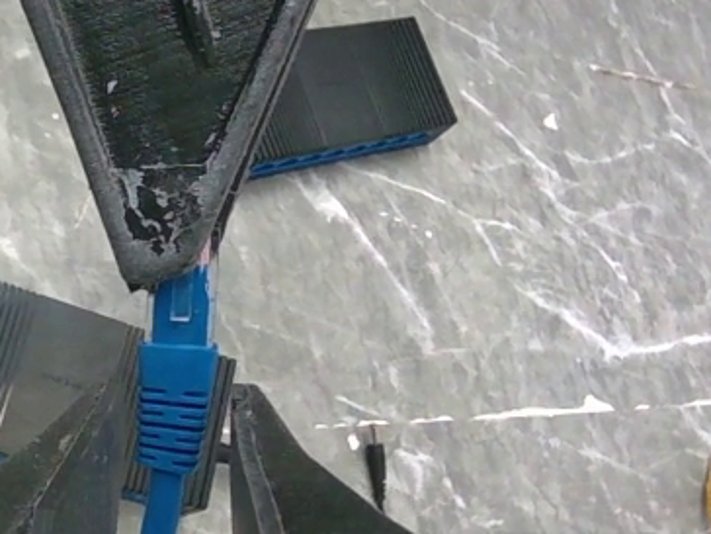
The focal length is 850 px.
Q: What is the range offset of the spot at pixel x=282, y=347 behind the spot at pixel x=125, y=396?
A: 266 mm
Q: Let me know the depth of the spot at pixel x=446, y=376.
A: 456 mm
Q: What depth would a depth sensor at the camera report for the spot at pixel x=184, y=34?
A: 130 mm
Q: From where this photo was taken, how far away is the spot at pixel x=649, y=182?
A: 595 mm
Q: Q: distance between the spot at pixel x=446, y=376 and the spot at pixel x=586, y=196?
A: 172 mm
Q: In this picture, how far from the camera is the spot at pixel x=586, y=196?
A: 559 mm
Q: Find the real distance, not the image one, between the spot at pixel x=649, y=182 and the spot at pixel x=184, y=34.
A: 512 mm
